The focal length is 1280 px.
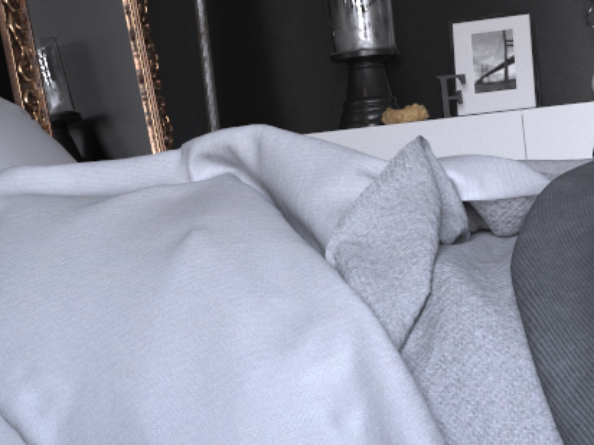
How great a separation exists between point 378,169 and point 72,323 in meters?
0.37

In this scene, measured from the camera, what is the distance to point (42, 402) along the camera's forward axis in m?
1.28

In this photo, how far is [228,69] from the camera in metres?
5.30

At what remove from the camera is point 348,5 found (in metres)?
4.82

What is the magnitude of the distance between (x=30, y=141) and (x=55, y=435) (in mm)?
1468

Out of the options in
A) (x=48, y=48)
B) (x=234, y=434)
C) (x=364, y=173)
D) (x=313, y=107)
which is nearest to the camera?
(x=234, y=434)

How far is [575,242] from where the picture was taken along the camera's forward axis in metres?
1.20

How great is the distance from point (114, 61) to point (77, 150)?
0.50 metres

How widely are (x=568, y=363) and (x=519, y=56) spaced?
3952mm

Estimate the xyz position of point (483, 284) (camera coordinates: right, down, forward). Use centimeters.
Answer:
(18, 6, 123)

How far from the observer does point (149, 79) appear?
4.67 m

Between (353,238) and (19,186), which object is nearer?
(353,238)

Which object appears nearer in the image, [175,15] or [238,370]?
[238,370]

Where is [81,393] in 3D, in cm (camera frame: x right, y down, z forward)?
(-21, 17, 126)

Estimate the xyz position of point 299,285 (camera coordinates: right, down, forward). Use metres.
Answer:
(0.00, 0.06, 1.25)

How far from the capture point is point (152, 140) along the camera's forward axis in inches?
183

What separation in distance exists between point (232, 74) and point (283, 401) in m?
4.23

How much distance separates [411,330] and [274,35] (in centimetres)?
411

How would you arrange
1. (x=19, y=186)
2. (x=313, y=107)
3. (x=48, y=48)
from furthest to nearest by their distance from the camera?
(x=313, y=107) → (x=48, y=48) → (x=19, y=186)

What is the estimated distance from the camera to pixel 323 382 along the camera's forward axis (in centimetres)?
115

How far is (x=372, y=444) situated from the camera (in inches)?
42.9

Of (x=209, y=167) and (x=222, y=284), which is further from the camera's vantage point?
(x=209, y=167)

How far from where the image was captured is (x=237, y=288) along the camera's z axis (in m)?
1.26
